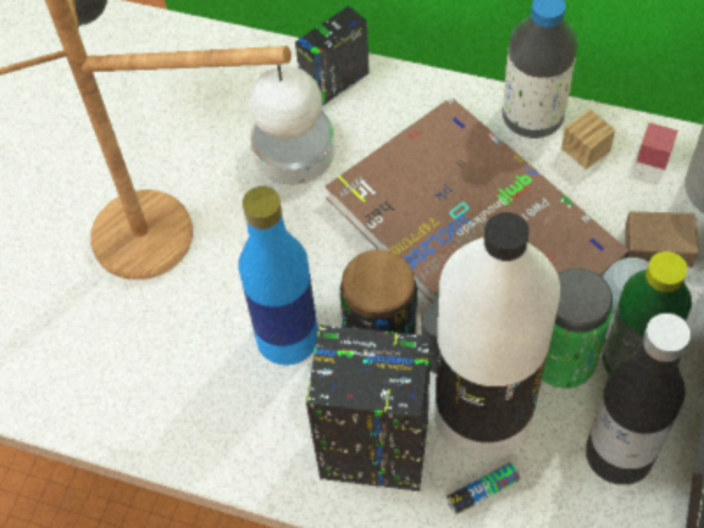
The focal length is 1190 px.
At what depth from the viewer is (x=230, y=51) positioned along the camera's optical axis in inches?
35.15

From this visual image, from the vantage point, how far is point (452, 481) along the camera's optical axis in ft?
3.442

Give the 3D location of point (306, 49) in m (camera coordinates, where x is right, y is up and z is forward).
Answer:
(-0.046, 0.215, 1.198)

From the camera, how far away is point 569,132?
1.194 metres

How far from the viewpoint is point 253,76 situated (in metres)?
1.293

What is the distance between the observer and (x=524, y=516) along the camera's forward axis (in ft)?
3.380

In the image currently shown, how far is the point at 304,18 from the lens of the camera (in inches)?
72.70

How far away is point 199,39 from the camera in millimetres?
1323

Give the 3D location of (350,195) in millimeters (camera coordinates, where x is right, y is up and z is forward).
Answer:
(-2, 68, 1181)

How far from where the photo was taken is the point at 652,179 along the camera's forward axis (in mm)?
1202

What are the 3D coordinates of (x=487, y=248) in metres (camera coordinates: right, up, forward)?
(0.092, 0.011, 0.820)

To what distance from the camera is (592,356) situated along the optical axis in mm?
1039
